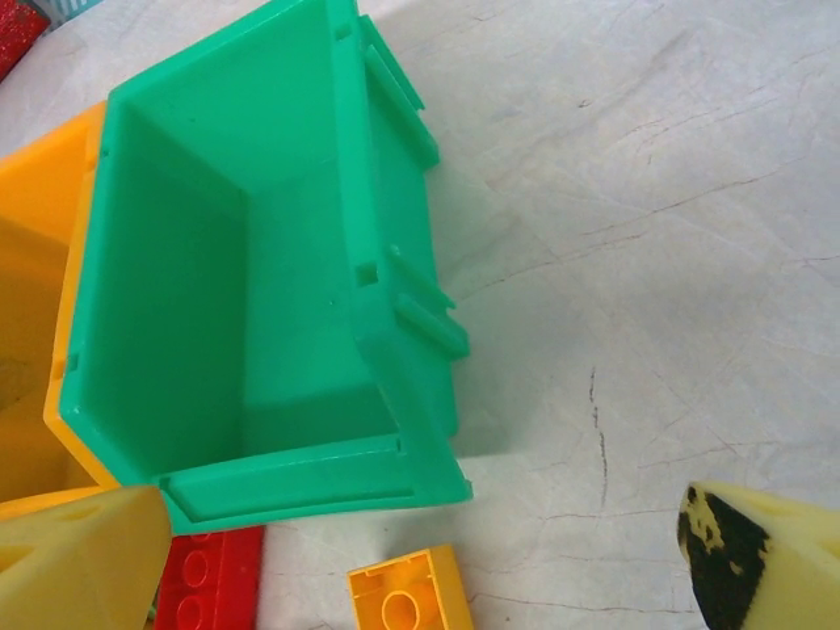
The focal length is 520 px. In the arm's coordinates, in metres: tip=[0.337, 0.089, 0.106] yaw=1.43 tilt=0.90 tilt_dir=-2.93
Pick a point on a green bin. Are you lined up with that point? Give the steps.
Green bin: at (267, 341)
Spot straight below the gripper: (534, 512)
Error right in the picture ≈ -0.118 m
Error up in the picture ≈ 0.075 m
Picture right, in the arm's axes = (cos(yaw), sin(yaw)) = (cos(1.43), sin(1.43)) = (0.140, 0.990)
Picture up, in the arm's axes = (-sin(yaw), cos(yaw)) = (-0.990, 0.140)
Move = error right × picture right + error up × picture up = -0.118 × (0.140, 0.990) + 0.075 × (-0.990, 0.140) = (-0.091, -0.106) m
New position = tip + move = (0.337, 0.089) + (-0.091, -0.106) = (0.246, -0.017) m
Distance to move = √((-0.091)² + (-0.106)²) = 0.140 m
Lined up (within 0.02 m)? 0.140 ≥ 0.02, so no
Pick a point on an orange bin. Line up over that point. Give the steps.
Orange bin: at (45, 177)
Spot straight below the gripper: (534, 512)
Error right in the picture ≈ -0.213 m
Error up in the picture ≈ 0.155 m
Picture right, in the arm's axes = (cos(yaw), sin(yaw)) = (cos(1.43), sin(1.43)) = (0.140, 0.990)
Picture up, in the arm's axes = (-sin(yaw), cos(yaw)) = (-0.990, 0.140)
Move = error right × picture right + error up × picture up = -0.213 × (0.140, 0.990) + 0.155 × (-0.990, 0.140) = (-0.183, -0.189) m
New position = tip + move = (0.337, 0.089) + (-0.183, -0.189) = (0.154, -0.100) m
Distance to move = √((-0.183)² + (-0.189)²) = 0.263 m
Lined up before the move (within 0.02 m)? 0.263 ≥ 0.02, so no
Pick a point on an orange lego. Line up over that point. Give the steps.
Orange lego: at (412, 591)
Spot straight below the gripper: (534, 512)
Error right in the picture ≈ -0.036 m
Error up in the picture ≈ -0.023 m
Picture right, in the arm's axes = (cos(yaw), sin(yaw)) = (cos(1.43), sin(1.43)) = (0.140, 0.990)
Picture up, in the arm's axes = (-sin(yaw), cos(yaw)) = (-0.990, 0.140)
Move = error right × picture right + error up × picture up = -0.036 × (0.140, 0.990) + (-0.023) × (-0.990, 0.140) = (0.018, -0.039) m
New position = tip + move = (0.337, 0.089) + (0.018, -0.039) = (0.355, 0.050) m
Distance to move = √(0.018² + (-0.039)²) = 0.043 m
Lined up before the move (within 0.02 m)? 0.043 ≥ 0.02, so no
